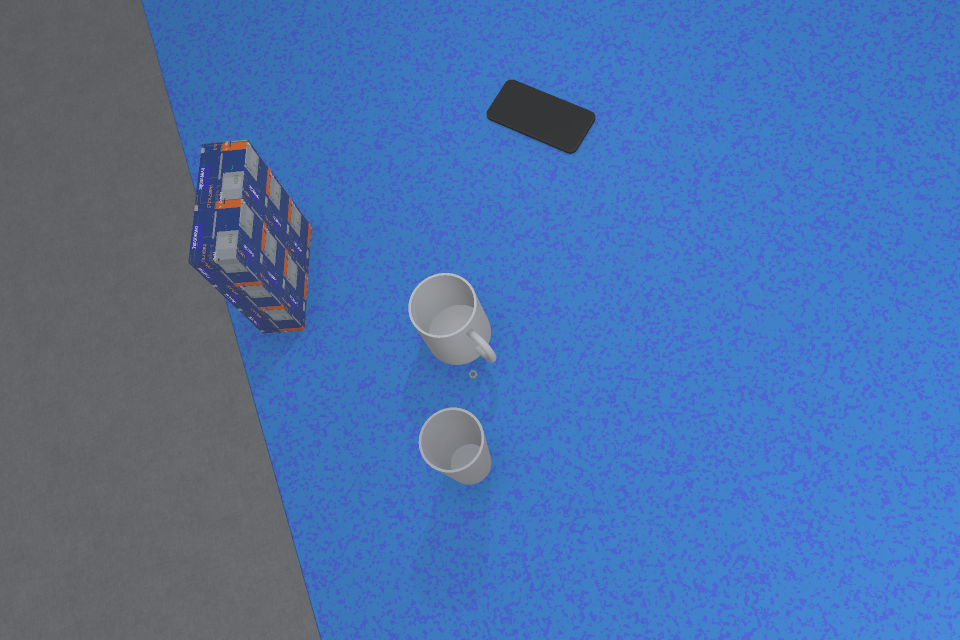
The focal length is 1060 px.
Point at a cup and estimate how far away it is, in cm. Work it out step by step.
Pixel: (455, 445)
Edge pixels: (443, 409), (463, 483)
Span in the image = √((463 − 443)² + (483 − 409)²) = 77 px
True span ≈ 9.0 cm
Distance = focal length × true span ÷ span in the image = 1060 × 9.0 ÷ 77 = 123.9 cm
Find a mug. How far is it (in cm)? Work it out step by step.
Pixel: (448, 314)
Edge pixels: (428, 277), (470, 361)
Span in the image = √((470 − 428)² + (361 − 277)²) = 94 px
True span ≈ 12.1 cm
Distance = focal length × true span ÷ span in the image = 1060 × 12.1 ÷ 94 = 136.4 cm
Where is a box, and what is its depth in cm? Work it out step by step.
Pixel: (250, 237)
Edge pixels: (245, 316), (256, 151)
Span in the image = √((256 − 245)² + (316 − 151)²) = 165 px
True span ≈ 21.2 cm
Distance = focal length × true span ÷ span in the image = 1060 × 21.2 ÷ 165 = 136.2 cm
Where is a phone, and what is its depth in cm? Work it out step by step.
Pixel: (541, 116)
Edge pixels: (532, 137), (550, 94)
Span in the image = √((550 − 532)² + (137 − 94)²) = 47 px
True span ≈ 6.8 cm
Distance = focal length × true span ÷ span in the image = 1060 × 6.8 ÷ 47 = 153.4 cm
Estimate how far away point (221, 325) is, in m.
2.486
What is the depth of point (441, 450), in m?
1.274
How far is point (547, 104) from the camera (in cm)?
146.5
